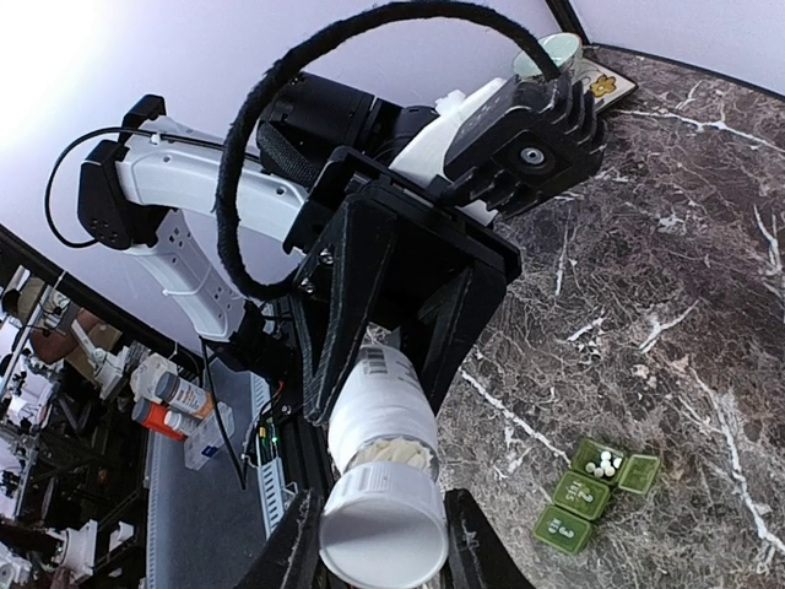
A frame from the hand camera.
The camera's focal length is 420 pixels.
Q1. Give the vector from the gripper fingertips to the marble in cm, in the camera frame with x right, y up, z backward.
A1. (22.3, 1.6, -22.8)

